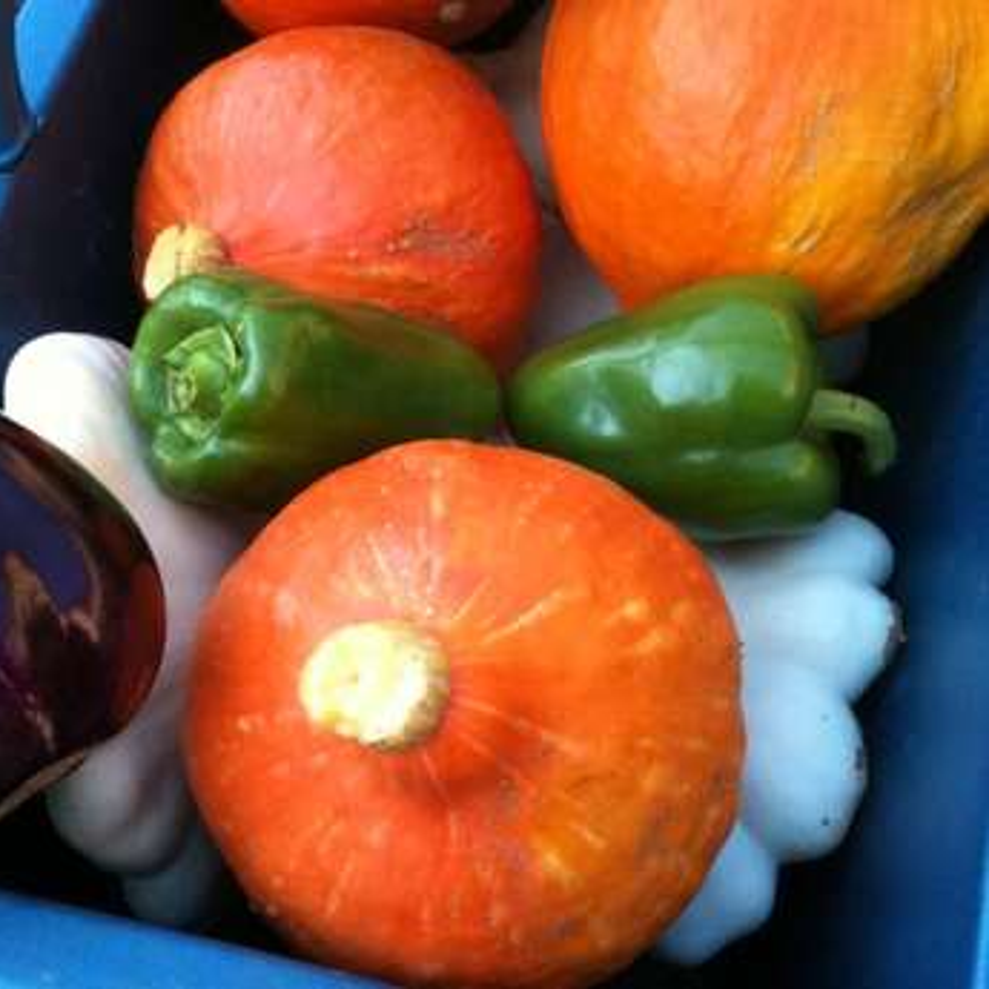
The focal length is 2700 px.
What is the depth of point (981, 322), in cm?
92.7
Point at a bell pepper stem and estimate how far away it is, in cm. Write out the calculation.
Pixel: (202, 379)
Opposite edges: (187, 437), (219, 325)
Apparent size = √((219 - 187)² + (437 - 325)²) = 116 px
Physical size ≈ 3.8 cm
Depth = focal length · physical size / apparent size = 2700 · 3.8 / 116 = 88.4 cm
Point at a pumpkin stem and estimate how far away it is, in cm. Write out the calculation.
Pixel: (376, 683)
Opposite edges: (299, 680), (448, 689)
Apparent size = √((448 - 299)² + (689 - 680)²) = 149 px
Physical size ≈ 4.1 cm
Depth = focal length · physical size / apparent size = 2700 · 4.1 / 149 = 74.3 cm
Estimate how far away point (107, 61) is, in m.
1.00
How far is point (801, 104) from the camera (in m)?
0.86
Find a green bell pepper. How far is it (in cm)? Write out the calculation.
Pixel: (703, 408)
Opposite edges: (511, 382), (895, 440)
Apparent size = √((895 - 511)² + (440 - 382)²) = 388 px
Physical size ≈ 12.8 cm
Depth = focal length · physical size / apparent size = 2700 · 12.8 / 388 = 89.1 cm
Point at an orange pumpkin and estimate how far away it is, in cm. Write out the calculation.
Pixel: (348, 182)
Opposite edges: (156, 130), (537, 233)
Apparent size = √((537 - 156)² + (233 - 130)²) = 395 px
Physical size ≈ 13.6 cm
Depth = focal length · physical size / apparent size = 2700 · 13.6 / 395 = 93.0 cm
